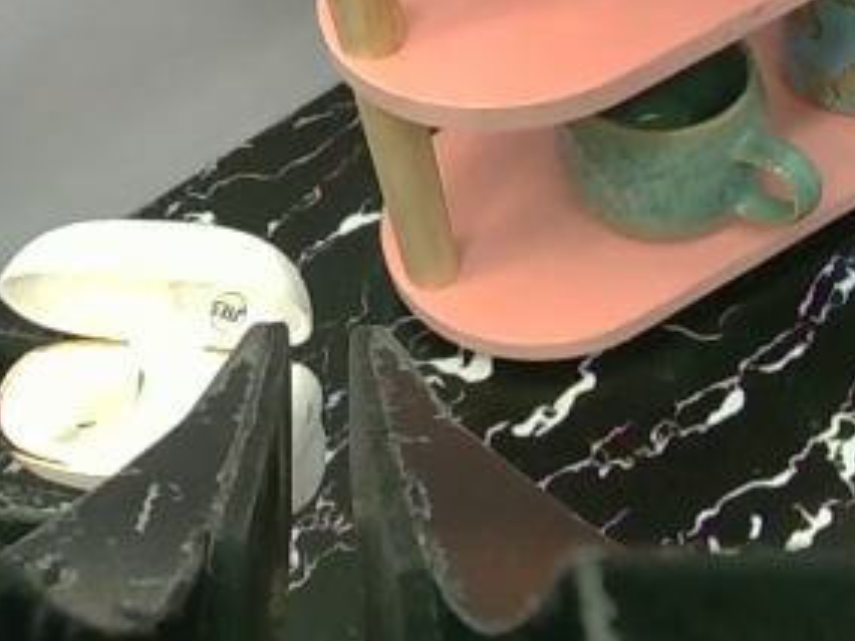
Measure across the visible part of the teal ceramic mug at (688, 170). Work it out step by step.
Physical size ≈ 9.5 cm
Edge pixels: (597, 214), (771, 130)
Size in pixels = √((771 - 597)² + (214 - 130)²) = 193 px
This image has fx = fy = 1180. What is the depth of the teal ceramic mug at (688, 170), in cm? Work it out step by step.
Distance from the camera = focal length · physical size / size in pixels = 1180 · 9.5 / 193 = 58.1 cm
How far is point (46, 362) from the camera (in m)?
0.20
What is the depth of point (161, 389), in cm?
19.1
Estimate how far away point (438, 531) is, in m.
0.08
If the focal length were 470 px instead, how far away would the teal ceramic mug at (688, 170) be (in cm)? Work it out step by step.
Distance from the camera = focal length · physical size / size in pixels = 470 · 9.5 / 193 = 23.1 cm
